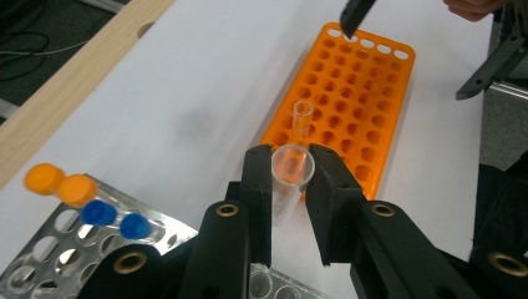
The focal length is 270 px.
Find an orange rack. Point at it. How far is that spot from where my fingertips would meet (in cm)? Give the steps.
Where the fingertips would meet: at (286, 167), depth ≈ 11.4 cm
Orange rack: at (353, 77), depth ≈ 32.8 cm
Forward = object depth − fingertip depth = 32.8 − 11.4 = 21.4 cm
Right of the fingertips ≈ 9.9 cm
Down from the fingertips ≈ -9.5 cm
Distance = √(forward² + right² + down²) = √(21.4² + 9.9² + (-9.5)²) = 25.4 cm
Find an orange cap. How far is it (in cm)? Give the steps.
Location: (45, 176)
Edges: (29, 171), (58, 186)
Span in the image = √((58 − 29)² + (186 − 171)²) = 33 px
True span ≈ 2.1 cm
Distance from the camera = focal length × true span ÷ span in the image = 270 × 2.1 ÷ 33 = 17.2 cm
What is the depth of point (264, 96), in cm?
37.0
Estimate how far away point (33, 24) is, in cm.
141.3
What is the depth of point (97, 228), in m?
0.219
